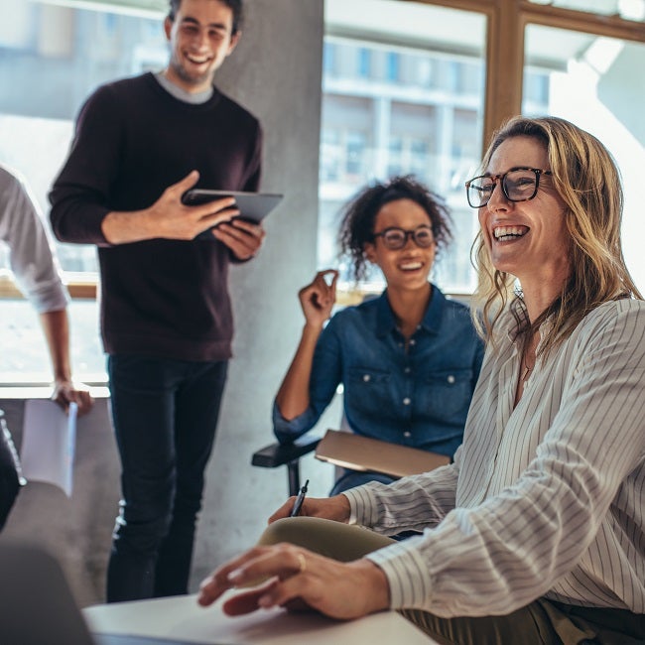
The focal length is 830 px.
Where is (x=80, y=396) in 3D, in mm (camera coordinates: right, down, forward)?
(-771, 236, 2656)

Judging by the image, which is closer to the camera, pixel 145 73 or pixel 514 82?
pixel 145 73

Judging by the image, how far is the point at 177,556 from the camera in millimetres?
2543

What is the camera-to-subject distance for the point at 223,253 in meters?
2.52

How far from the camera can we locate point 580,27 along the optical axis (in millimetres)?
3551

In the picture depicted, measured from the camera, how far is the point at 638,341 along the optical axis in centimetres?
108

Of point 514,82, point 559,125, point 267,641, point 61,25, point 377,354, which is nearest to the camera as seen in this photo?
point 267,641

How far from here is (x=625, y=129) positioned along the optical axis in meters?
3.71

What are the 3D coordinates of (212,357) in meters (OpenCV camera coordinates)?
(-0.32, 0.10, 2.41)

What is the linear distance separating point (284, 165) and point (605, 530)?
220 cm

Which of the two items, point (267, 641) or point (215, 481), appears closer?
point (267, 641)

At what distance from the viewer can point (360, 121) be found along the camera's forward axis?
332 cm

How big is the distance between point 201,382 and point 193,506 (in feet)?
1.32

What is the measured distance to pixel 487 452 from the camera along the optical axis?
1.31m

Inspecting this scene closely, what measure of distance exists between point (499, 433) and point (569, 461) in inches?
12.7

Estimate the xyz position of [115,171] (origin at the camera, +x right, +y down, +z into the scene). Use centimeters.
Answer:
(-58, -42, 233)

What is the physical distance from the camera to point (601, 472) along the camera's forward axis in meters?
0.99

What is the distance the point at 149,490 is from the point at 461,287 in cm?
173

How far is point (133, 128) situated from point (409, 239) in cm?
85

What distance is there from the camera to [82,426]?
9.29 feet

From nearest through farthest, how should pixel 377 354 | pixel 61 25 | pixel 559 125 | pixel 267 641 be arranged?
pixel 267 641, pixel 559 125, pixel 377 354, pixel 61 25

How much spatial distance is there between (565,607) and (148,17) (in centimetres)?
252

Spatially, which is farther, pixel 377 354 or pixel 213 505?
pixel 213 505
